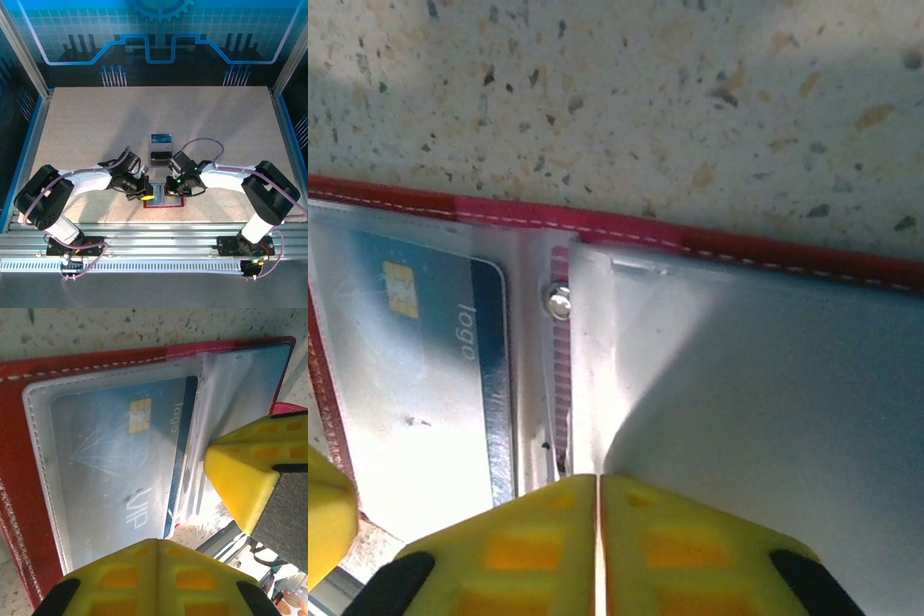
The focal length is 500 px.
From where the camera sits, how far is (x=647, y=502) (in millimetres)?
78

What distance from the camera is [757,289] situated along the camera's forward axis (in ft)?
0.230

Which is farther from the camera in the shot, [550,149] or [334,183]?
[334,183]

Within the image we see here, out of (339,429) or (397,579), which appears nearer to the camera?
(397,579)

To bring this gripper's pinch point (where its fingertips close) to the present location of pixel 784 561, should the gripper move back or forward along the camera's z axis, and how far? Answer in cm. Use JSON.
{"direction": "back", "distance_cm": 3.2}

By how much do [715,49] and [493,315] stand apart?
0.185 feet

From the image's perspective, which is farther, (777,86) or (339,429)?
(339,429)

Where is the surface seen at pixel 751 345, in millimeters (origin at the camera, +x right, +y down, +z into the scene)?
(19, 5, 73)

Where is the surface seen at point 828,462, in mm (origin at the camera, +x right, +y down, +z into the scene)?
(31, 23, 75)

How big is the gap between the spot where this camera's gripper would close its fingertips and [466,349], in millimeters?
38

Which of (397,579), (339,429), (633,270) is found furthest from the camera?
(339,429)

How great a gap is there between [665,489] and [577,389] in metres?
0.024

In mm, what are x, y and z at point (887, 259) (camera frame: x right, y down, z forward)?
(34, -6, 65)

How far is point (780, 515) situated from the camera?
82 mm

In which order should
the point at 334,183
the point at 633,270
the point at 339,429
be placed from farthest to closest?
the point at 339,429
the point at 334,183
the point at 633,270

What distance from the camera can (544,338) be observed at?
91 mm

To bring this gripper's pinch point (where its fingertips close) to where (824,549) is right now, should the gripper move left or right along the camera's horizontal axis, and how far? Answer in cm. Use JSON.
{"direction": "right", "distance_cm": 3.6}

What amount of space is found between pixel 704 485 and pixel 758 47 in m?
0.067

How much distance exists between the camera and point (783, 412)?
0.075 meters

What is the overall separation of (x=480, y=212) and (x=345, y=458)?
0.094 meters

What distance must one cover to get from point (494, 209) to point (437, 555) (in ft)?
0.178

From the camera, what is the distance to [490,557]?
6.6 centimetres

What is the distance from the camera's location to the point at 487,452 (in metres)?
0.106

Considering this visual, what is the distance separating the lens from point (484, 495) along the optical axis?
4.41 inches

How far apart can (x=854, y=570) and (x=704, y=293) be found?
5.0 centimetres

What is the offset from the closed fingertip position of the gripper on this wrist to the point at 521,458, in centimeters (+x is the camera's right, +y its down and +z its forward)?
(-1.6, -0.4, 1.0)

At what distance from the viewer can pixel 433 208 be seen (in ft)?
0.303
